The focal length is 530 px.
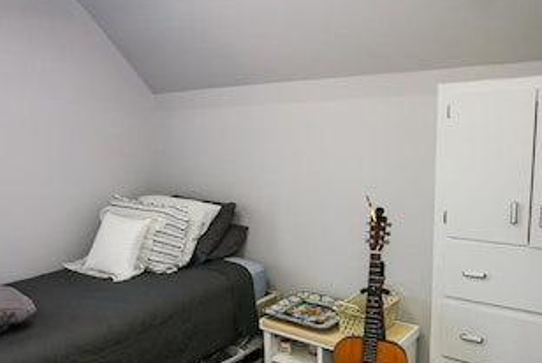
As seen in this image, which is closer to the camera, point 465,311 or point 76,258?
point 465,311

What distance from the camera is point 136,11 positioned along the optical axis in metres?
3.10

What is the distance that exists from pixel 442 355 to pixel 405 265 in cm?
46

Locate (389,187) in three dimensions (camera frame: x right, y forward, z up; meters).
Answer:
(0.59, 2.79, -0.04)

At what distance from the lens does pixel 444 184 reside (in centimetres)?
254

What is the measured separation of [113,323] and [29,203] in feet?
3.76

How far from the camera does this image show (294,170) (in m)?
3.15

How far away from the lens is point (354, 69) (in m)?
2.84

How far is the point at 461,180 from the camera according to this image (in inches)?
98.0

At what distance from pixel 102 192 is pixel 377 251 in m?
1.95

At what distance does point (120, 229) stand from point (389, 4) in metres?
1.84

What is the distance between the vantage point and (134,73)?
3.64m

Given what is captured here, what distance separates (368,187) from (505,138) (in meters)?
0.71

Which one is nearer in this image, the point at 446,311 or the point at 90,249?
the point at 446,311

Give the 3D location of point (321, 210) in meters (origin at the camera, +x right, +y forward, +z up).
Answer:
(0.27, 3.06, -0.17)

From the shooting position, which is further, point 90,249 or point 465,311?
point 90,249

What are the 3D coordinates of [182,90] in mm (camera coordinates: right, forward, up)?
(-618, 3629, 611)

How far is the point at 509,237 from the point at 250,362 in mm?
1575

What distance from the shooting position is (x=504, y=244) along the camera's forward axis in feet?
7.91

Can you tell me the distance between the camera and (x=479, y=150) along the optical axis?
2428 millimetres

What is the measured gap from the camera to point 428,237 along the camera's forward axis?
2.69 meters

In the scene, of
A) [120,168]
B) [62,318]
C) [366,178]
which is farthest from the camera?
[120,168]

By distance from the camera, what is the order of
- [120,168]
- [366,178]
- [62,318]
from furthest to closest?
[120,168]
[366,178]
[62,318]
